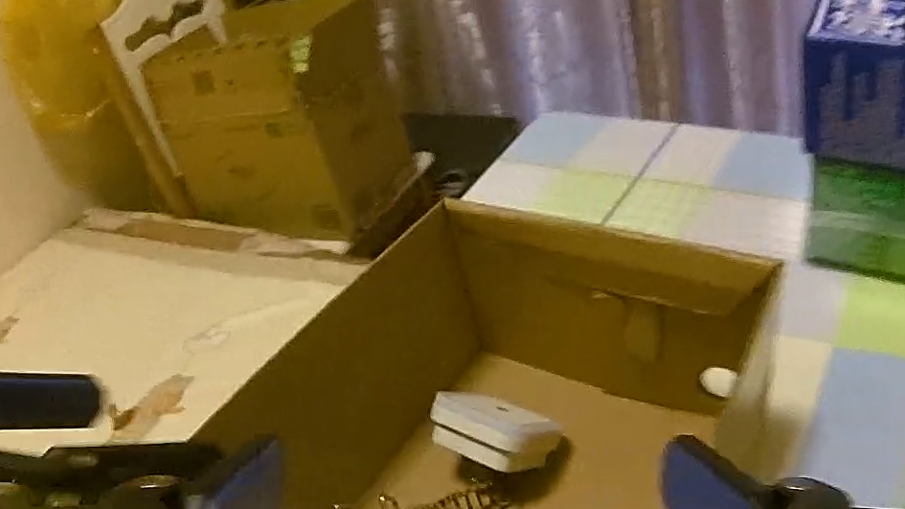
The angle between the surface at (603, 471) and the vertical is 88 deg.
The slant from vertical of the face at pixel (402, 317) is 3 deg.
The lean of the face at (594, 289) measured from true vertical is 2 deg.
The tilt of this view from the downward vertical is 55 deg.
